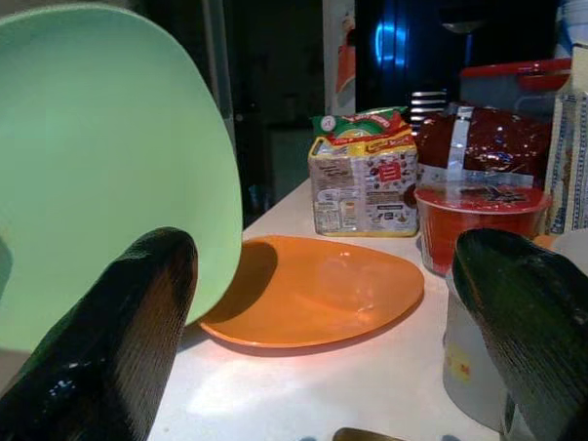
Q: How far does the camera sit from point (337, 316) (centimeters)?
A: About 34.6 cm
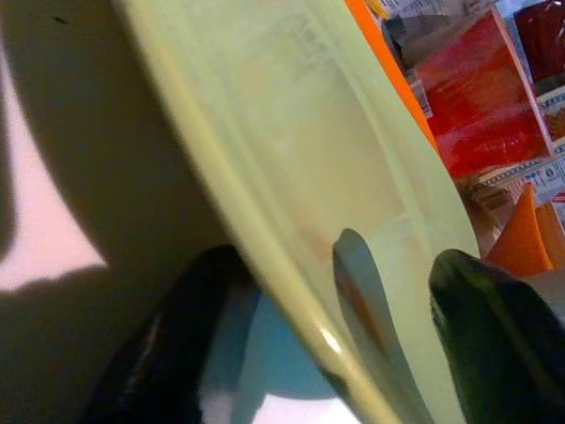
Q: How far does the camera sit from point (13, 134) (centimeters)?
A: About 8.0 cm
